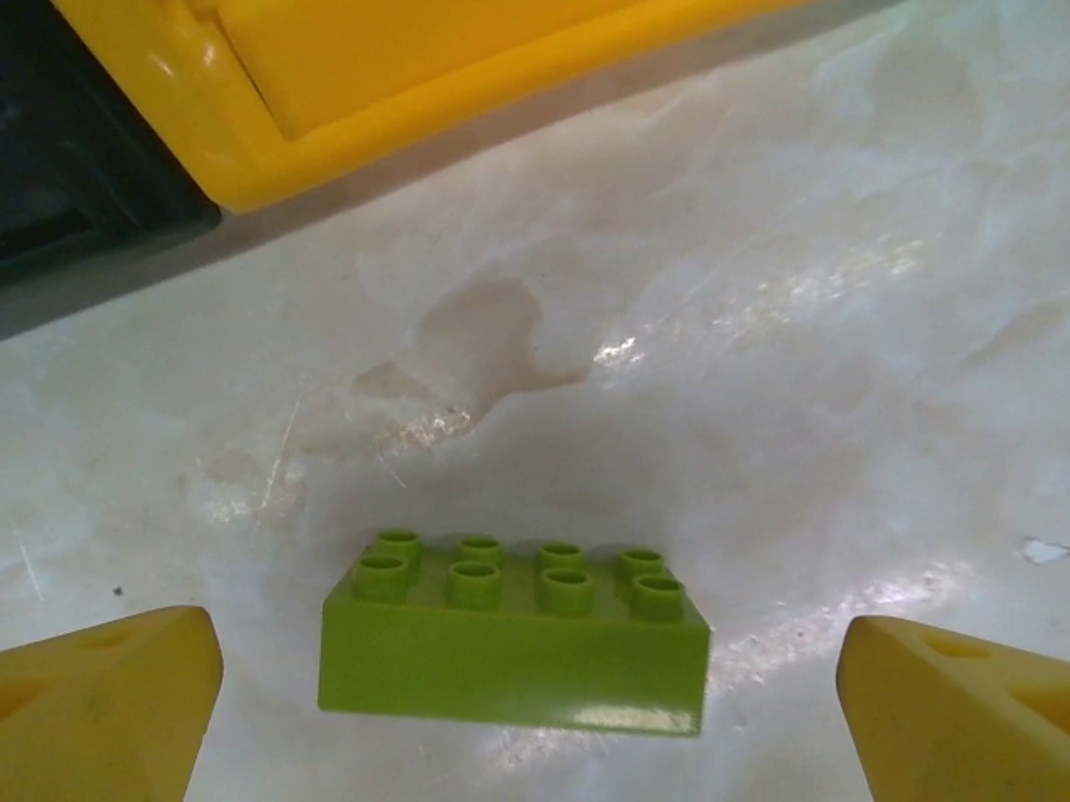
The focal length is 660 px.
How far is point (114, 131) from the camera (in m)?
0.088
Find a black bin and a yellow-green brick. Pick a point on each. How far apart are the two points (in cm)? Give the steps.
Black bin: pixel (76, 184), depth ≈ 9.3 cm
Yellow-green brick: pixel (510, 644), depth ≈ 10.6 cm
Gap across the image ≈ 9.3 cm
Depth gap = 10.6 − 9.3 = 1.3 cm
Total distance = √(gap across the image² + depth gap²) = √(9.3² + 1.3²) = 9.4 cm
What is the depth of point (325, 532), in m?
0.137
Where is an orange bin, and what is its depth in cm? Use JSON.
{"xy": [418, 67], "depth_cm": 9.4}
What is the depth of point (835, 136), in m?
0.131
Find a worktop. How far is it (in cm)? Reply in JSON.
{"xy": [803, 335], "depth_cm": 13.4}
